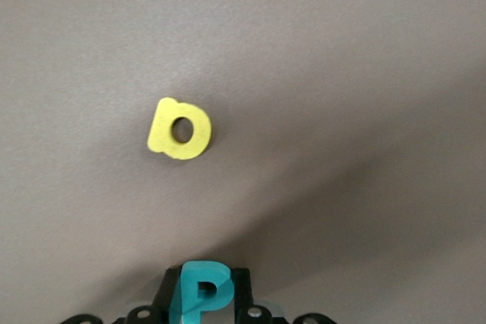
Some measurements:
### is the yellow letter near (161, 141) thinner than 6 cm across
yep

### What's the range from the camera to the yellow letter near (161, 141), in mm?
about 140 mm

